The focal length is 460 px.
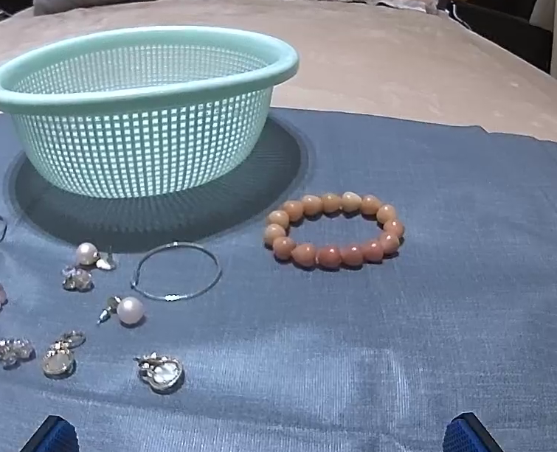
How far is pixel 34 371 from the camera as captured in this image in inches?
6.21

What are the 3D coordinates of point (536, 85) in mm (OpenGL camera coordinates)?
(420, 244, -635)

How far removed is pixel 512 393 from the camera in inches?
6.30

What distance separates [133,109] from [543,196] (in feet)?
0.916

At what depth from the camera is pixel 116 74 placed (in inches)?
14.04

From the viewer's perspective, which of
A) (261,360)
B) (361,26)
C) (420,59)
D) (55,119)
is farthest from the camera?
(361,26)

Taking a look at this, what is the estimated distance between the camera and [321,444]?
0.142 meters

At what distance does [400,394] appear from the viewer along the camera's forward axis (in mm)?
160

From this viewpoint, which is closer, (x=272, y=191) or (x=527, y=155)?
(x=272, y=191)

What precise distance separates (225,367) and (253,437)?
0.033 m

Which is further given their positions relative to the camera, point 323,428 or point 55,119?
point 55,119

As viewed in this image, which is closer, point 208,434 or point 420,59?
point 208,434

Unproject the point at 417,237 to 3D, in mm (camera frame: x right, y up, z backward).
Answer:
(78, -5, -250)

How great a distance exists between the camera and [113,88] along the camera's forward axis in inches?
14.15

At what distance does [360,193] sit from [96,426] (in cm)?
20.5

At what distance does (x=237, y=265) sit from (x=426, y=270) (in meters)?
0.097

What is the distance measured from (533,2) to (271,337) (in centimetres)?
201.2

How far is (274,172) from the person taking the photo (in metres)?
0.296

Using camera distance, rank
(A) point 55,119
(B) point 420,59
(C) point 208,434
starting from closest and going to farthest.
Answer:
1. (C) point 208,434
2. (A) point 55,119
3. (B) point 420,59

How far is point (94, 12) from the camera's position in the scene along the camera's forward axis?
1.079m

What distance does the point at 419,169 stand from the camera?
1.023 feet

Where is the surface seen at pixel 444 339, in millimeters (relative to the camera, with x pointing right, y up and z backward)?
(73, -48, -185)

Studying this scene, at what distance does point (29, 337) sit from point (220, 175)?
0.485 feet
